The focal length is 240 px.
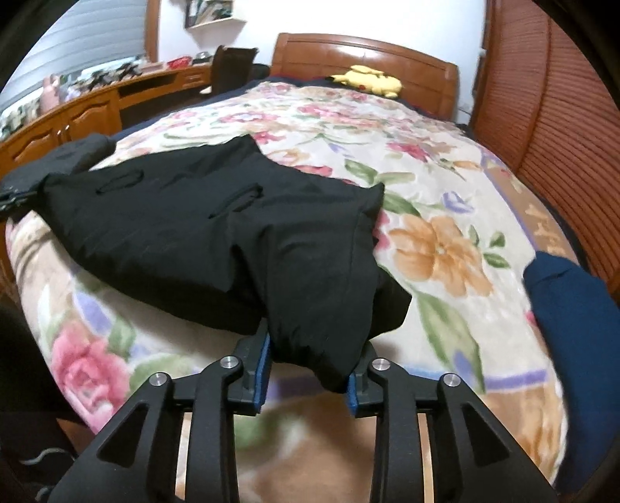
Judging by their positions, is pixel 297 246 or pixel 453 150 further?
pixel 453 150

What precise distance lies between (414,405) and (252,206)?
21.0 centimetres

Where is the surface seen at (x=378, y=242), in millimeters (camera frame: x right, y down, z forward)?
(84, -17, 260)

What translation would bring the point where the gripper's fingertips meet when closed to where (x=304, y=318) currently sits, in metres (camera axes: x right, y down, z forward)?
(-0.001, -0.012, -0.034)

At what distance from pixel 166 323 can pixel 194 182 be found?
0.600ft

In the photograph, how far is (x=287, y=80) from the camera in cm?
135.7

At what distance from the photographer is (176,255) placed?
135 millimetres

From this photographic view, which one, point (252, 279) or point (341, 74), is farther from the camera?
point (341, 74)

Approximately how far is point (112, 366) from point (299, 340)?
14.7 centimetres

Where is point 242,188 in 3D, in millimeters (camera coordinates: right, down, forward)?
(-66, -75, 247)

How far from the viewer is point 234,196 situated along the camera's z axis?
23.3cm

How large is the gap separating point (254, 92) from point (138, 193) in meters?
1.31

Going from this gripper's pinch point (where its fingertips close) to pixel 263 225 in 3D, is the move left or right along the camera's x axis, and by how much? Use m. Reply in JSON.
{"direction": "left", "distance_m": 0.023}

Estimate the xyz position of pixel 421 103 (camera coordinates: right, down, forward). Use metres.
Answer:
(0.846, -1.104, 1.300)

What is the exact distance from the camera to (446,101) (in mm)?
1236

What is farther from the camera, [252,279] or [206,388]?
[252,279]

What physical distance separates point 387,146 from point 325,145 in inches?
6.90

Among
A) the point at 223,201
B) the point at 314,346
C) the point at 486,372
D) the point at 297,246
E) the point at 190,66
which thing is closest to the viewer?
the point at 314,346

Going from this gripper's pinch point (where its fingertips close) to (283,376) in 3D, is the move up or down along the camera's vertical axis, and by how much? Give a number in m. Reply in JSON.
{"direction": "down", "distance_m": 0.041}

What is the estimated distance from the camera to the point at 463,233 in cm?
29.6

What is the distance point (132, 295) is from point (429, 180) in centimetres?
49.8

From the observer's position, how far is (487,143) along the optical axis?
902 millimetres

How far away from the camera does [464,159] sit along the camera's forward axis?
0.52 meters

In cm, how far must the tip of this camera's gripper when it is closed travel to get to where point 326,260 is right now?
4.1

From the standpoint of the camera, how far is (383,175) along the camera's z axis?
40.4cm

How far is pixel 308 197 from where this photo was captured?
239 millimetres

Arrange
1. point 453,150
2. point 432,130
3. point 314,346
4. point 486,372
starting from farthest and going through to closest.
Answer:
point 432,130 → point 453,150 → point 486,372 → point 314,346
